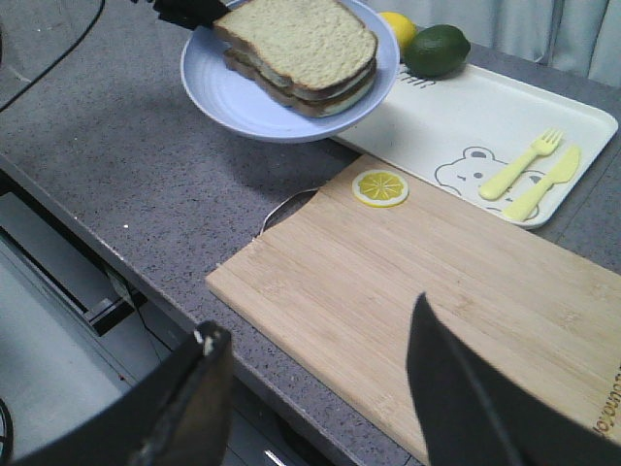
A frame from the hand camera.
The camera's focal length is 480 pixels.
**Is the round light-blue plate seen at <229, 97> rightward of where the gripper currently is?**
No

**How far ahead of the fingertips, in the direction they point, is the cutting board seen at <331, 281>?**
0.272 metres

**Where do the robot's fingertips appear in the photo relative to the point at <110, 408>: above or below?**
Above

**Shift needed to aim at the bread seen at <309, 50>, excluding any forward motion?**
Left by 0.005 metres, then up by 0.063 metres

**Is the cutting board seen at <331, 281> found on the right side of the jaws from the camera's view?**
Yes

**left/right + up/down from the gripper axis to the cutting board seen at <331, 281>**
Right by 0.016 metres, then down by 0.122 metres

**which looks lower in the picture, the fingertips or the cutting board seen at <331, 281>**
The fingertips

